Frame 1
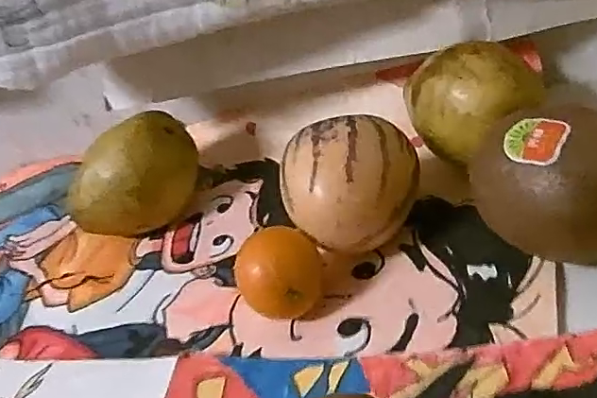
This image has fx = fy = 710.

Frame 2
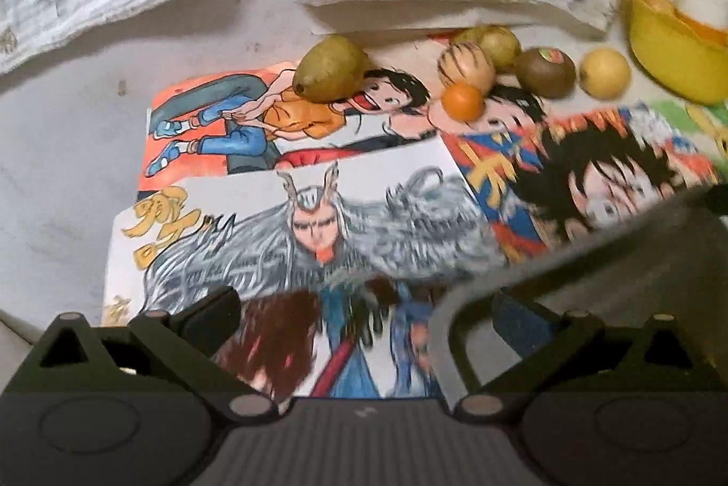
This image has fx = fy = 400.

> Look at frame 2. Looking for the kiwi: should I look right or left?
right
